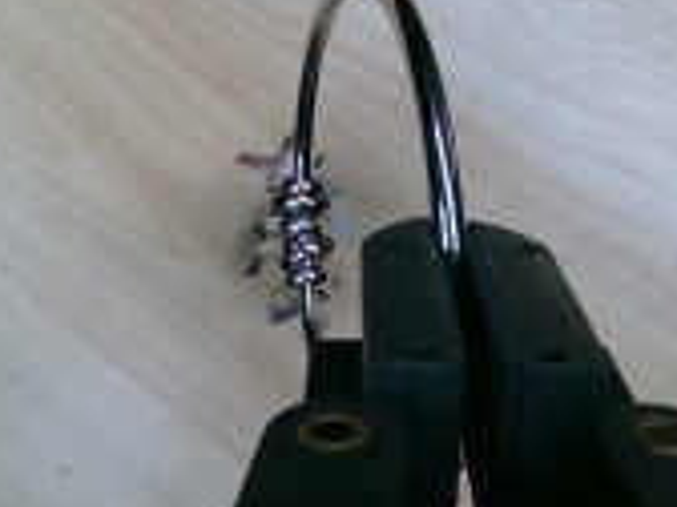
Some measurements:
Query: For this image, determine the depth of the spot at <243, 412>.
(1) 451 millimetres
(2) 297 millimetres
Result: 2
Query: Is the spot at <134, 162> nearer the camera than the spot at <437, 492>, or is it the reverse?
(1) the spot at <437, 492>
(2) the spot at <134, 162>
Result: 1
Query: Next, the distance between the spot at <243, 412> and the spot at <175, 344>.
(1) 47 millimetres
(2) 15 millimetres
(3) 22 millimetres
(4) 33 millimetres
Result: 4
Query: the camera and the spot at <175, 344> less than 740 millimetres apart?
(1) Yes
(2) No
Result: 1
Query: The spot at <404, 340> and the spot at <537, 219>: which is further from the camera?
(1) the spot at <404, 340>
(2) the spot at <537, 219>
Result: 2
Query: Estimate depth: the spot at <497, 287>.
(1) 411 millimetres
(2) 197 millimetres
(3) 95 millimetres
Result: 3
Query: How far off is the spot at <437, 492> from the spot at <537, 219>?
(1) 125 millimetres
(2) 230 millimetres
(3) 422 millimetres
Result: 2
